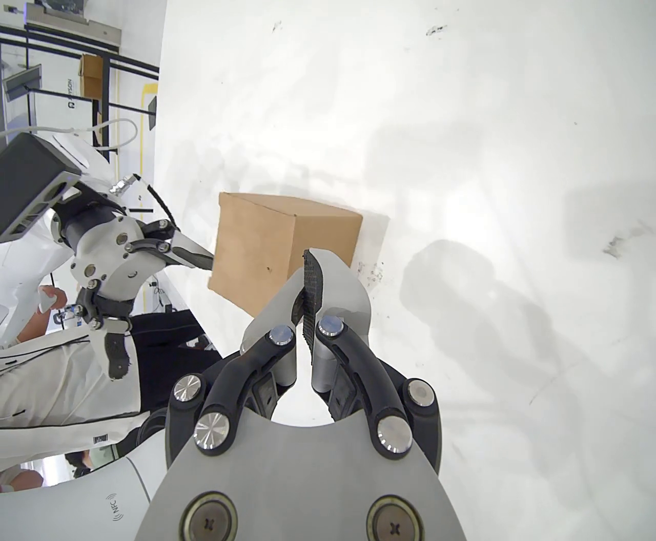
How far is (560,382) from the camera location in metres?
0.123

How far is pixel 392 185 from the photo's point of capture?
17.9cm

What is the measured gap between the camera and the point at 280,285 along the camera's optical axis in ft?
0.523

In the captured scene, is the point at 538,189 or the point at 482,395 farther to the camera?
the point at 482,395

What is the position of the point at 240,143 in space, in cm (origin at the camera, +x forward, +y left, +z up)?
(31.1, 9.4, 15.1)

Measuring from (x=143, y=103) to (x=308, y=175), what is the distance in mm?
3106

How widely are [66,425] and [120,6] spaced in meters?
4.470

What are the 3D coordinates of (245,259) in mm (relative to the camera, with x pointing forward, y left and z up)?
(176, 49, 2)

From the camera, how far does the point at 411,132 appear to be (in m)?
0.164

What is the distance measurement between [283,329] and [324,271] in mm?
32

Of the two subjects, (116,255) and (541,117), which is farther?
(116,255)

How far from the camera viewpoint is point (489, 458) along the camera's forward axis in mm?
152

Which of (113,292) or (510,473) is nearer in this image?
(510,473)

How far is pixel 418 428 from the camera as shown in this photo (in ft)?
0.205

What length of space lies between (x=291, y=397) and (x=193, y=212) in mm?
343

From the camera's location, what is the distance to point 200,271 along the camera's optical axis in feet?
1.470

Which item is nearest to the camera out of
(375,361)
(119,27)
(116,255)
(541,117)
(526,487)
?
(375,361)

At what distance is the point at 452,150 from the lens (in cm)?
14.8

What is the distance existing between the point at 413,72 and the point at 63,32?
15.703 feet

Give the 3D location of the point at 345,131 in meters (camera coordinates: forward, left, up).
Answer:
(0.200, -0.026, 0.108)

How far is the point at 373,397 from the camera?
6.5 cm

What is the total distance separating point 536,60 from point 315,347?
179 millimetres

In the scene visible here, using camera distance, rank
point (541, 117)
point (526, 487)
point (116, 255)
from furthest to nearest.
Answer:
point (116, 255), point (526, 487), point (541, 117)
